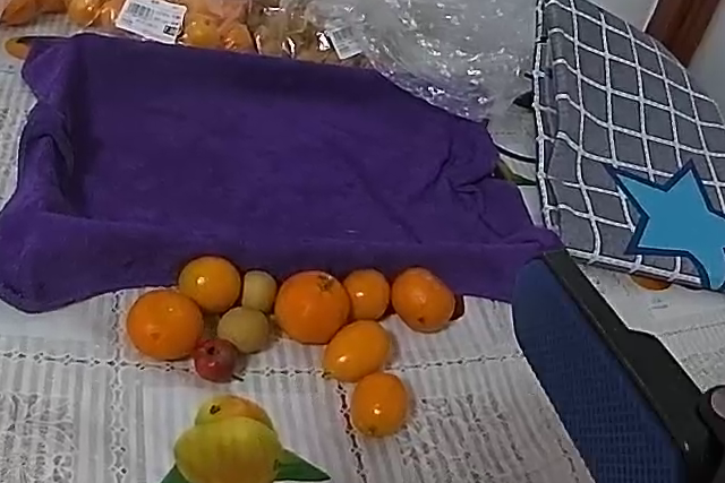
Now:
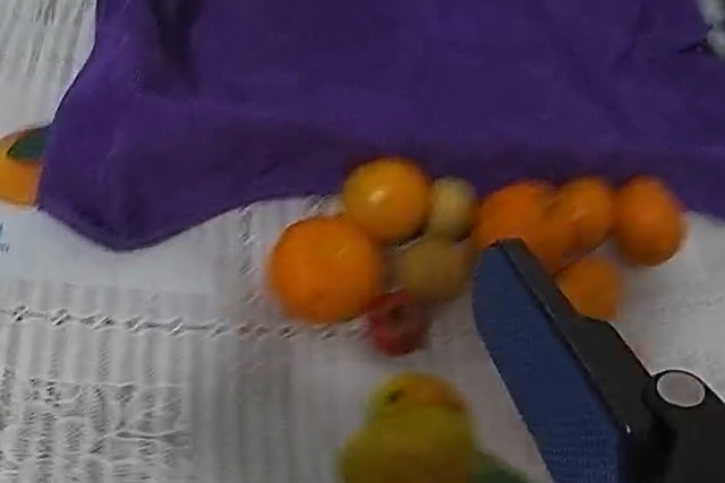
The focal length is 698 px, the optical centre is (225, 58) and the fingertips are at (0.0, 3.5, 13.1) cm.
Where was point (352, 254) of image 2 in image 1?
[179, 313]
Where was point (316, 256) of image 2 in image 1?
[153, 314]
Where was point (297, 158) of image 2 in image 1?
[151, 257]
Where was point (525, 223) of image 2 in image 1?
[311, 300]
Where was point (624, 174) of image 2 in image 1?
[398, 268]
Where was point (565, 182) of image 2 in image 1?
[347, 273]
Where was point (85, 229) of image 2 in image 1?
[7, 298]
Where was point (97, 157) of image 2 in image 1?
[16, 254]
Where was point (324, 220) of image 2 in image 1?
[160, 292]
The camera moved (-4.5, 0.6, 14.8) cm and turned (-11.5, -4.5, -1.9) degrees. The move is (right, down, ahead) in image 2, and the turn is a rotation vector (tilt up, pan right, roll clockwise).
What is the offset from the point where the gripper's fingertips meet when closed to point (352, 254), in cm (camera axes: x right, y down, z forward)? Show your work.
Same point in image 1: (179, 313)
Lens distortion: too large to triangulate
Estimated depth ≈ 23.0 cm
Right of the camera ≈ 4.3 cm
Down from the camera ≈ 6.8 cm
From the fingertips = (right, down, depth) - fingertips = (4.3, 6.8, 23.0) - (0.0, 3.5, 13.1) = (4.3, 3.3, 9.9) cm
Between the fingers? no
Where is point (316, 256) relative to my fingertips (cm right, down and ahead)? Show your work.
Same point in image 1: (153, 314)
Lens distortion: too large to triangulate
Estimated depth ≈ 22.9 cm
Right of the camera ≈ 3.1 cm
Down from the camera ≈ 6.7 cm
From the fingertips = (right, down, depth) - fingertips = (3.1, 6.7, 22.9) - (0.0, 3.5, 13.1) = (3.1, 3.2, 9.8) cm
Between the fingers? no
